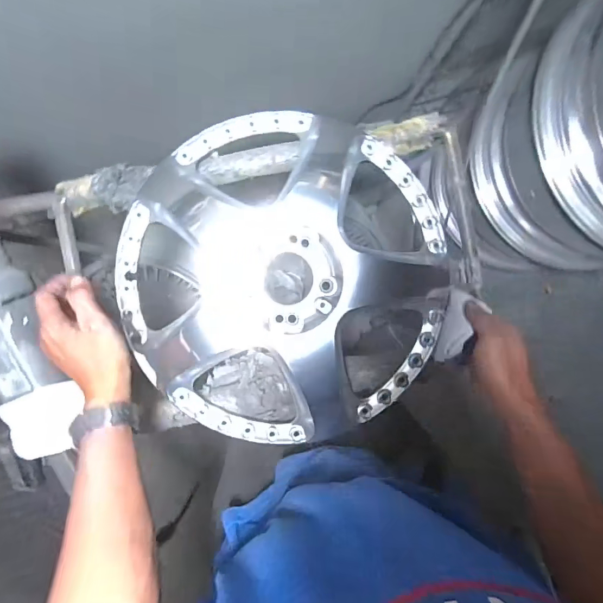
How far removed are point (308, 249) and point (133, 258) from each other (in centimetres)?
23.3

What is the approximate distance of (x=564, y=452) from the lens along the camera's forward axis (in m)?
0.361

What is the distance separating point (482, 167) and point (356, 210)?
43.0cm

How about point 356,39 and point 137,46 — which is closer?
point 137,46

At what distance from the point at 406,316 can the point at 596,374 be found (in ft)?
4.179

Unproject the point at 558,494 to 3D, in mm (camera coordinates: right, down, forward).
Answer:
(215, 161, 341)

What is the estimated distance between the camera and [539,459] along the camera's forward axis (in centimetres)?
36.5

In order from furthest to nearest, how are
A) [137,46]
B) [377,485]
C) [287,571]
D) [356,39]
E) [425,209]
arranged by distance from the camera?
1. [356,39]
2. [137,46]
3. [425,209]
4. [377,485]
5. [287,571]

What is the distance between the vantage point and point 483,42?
975 mm

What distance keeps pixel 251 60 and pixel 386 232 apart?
46.5 cm

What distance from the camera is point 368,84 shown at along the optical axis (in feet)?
2.550

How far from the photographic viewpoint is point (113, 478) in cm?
37.8

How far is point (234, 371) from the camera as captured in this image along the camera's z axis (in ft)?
1.867

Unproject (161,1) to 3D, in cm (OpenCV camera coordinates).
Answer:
(-22.8, -49.1, 65.0)

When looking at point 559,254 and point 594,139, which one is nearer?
point 594,139

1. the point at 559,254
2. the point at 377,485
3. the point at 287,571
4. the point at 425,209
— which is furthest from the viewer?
the point at 559,254

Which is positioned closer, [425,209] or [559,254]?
[425,209]

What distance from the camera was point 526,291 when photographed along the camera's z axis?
1.188m

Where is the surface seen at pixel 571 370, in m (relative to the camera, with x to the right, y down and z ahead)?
(1.005, 0.254, 1.504)

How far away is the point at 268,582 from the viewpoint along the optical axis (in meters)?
0.303

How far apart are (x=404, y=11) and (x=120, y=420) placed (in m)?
0.777

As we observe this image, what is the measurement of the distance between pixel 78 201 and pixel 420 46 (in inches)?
26.03

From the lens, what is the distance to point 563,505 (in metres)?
0.336
